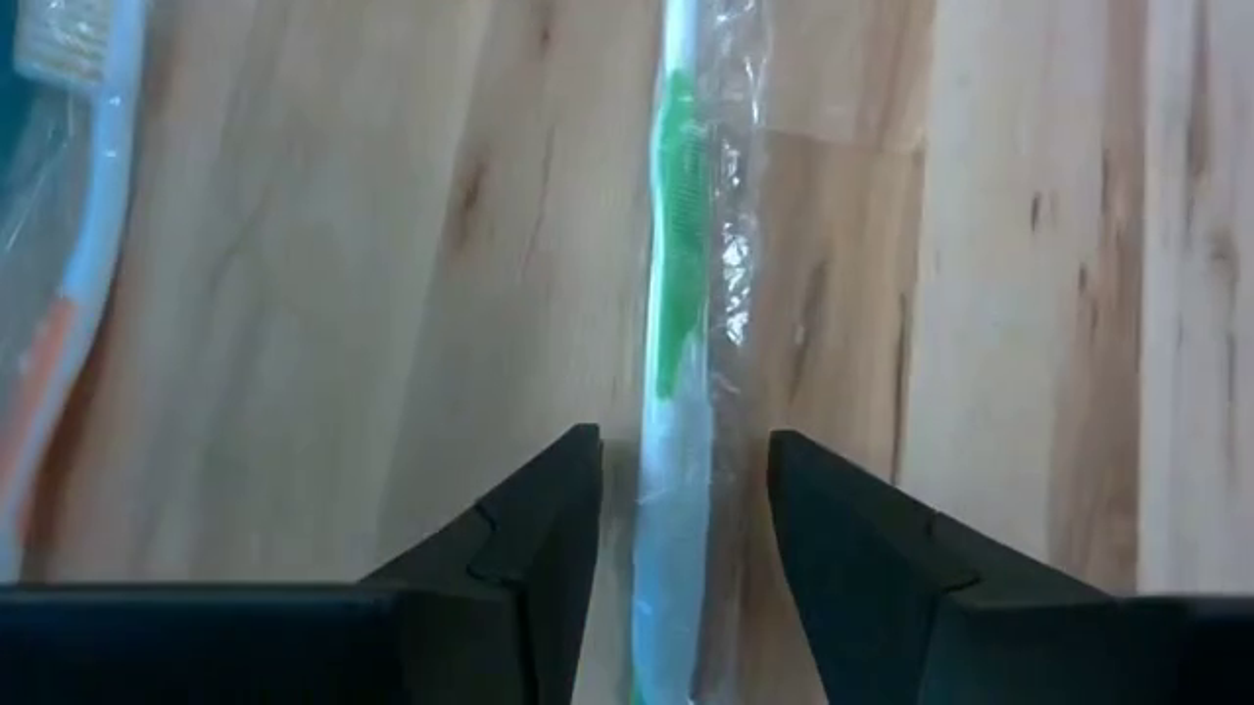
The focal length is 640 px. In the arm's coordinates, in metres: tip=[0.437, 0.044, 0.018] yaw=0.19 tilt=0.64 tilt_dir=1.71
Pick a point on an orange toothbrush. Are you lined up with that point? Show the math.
Orange toothbrush: at (93, 259)
Going straight down, the gripper lands at: (689, 468)
Gap right in the image ≈ -0.102 m
Gap up in the image ≈ 0.034 m
Image right, in the arm's axes = (cos(yaw), sin(yaw)) = (cos(0.19), sin(0.19)) = (0.982, 0.189)
Image up, in the arm's axes = (-sin(yaw), cos(yaw)) = (-0.189, 0.982)
Move = gap right * image right + gap up * image up = -0.102 * (0.982, 0.189) + 0.034 * (-0.189, 0.982) = (-0.107, 0.014) m
New position = tip + move = (0.437, 0.044) + (-0.107, 0.014) = (0.330, 0.058) m
Distance to move = sqrt((-0.107)^2 + 0.014^2) = 0.108 m
Lined up (within 0.02 m)? 0.108 >= 0.02, so no
